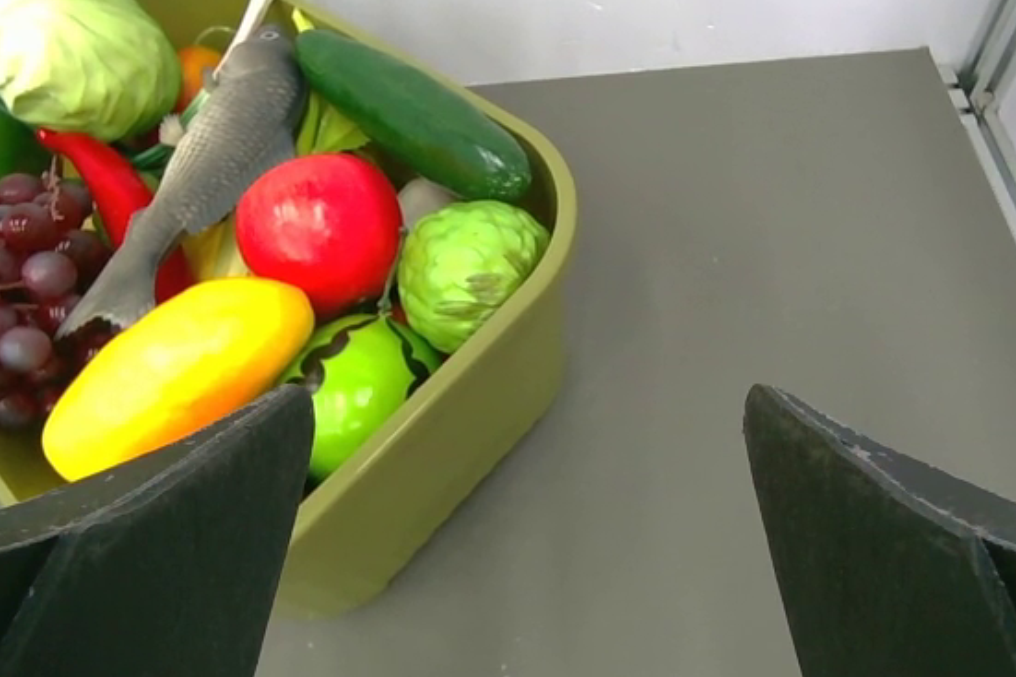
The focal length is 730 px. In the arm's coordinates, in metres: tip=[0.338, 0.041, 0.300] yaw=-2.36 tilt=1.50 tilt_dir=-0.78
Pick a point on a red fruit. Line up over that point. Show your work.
Red fruit: pixel (318, 222)
Going straight down, the gripper lands at: (599, 655)
Error right in the picture ≈ -0.107 m
Error up in the picture ≈ 0.145 m
Picture right, in the arm's axes = (cos(yaw), sin(yaw)) = (cos(-2.36), sin(-2.36)) = (-0.710, -0.704)
Picture up, in the arm's axes = (-sin(yaw), cos(yaw)) = (0.704, -0.710)
Move = error right × picture right + error up × picture up = -0.107 × (-0.710, -0.704) + 0.145 × (0.704, -0.710) = (0.178, -0.028) m
Target = tip + move = (0.338, 0.041) + (0.178, -0.028) = (0.516, 0.013) m
Distance to move = √(0.178² + (-0.028)²) = 0.180 m
Lined up already (within 0.02 m)? 0.180 ≥ 0.02, so no
